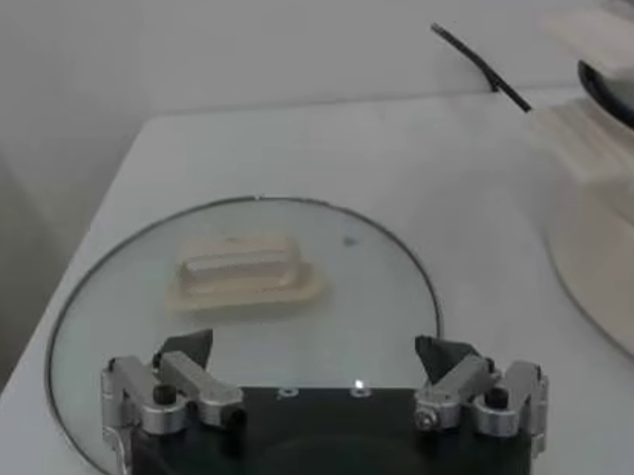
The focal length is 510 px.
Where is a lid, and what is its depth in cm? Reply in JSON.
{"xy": [325, 311], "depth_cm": 37.1}
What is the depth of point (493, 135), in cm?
55.5
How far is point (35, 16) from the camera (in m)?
0.57
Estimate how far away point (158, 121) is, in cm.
63.9
